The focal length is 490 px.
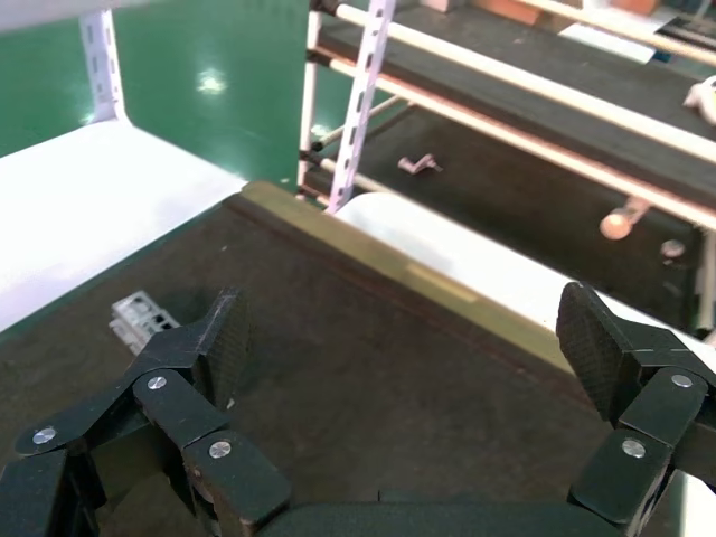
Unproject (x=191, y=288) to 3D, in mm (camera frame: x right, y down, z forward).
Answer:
(-156, 19, 463)

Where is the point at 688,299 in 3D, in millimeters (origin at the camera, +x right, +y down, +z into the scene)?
(867, 81, 1236)

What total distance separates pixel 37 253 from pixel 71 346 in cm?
28.6

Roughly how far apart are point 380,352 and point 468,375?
8.3cm

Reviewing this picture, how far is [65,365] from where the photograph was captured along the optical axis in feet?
1.24

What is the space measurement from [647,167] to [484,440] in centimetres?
71.7

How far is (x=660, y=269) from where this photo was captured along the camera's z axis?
1311 millimetres

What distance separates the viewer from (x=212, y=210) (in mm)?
550

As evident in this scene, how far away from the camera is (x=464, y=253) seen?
63.1cm

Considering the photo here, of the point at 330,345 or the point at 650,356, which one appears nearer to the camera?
the point at 650,356

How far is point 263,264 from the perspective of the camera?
0.50m

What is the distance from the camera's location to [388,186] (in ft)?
4.45

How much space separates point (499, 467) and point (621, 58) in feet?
4.51

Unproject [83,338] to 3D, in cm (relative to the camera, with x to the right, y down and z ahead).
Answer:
(-22.1, 5.7, 39.8)

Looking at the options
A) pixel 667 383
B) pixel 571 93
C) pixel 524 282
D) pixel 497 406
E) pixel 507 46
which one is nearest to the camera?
pixel 667 383

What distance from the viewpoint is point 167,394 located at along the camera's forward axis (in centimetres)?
10.4

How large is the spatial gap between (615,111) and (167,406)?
959 mm

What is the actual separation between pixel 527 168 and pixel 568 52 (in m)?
0.37

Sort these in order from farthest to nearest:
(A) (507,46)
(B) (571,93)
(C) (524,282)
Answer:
(A) (507,46) > (B) (571,93) > (C) (524,282)

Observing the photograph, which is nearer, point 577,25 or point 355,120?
point 355,120

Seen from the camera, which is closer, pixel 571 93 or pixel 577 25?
pixel 571 93

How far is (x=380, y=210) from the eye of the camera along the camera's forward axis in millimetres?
670

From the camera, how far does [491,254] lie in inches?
25.09
